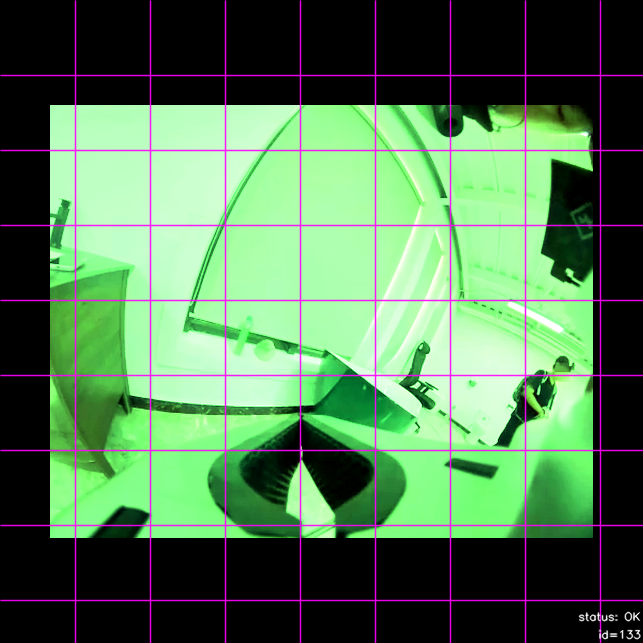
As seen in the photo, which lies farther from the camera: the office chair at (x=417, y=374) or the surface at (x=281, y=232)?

The office chair at (x=417, y=374)

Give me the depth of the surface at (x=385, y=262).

Roughly 1.52 meters

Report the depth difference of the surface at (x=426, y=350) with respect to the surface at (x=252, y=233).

Roughly 1.50 meters

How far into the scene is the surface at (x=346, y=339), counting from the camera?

Roughly 1.55 meters

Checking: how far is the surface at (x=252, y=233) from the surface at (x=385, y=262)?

Roughly 1.24 meters

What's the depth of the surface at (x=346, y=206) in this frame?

Roughly 1.05 meters

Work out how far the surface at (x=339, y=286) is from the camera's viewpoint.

Roughly 1.26 meters

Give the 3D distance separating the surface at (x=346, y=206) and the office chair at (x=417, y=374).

Roughly 2.36 meters

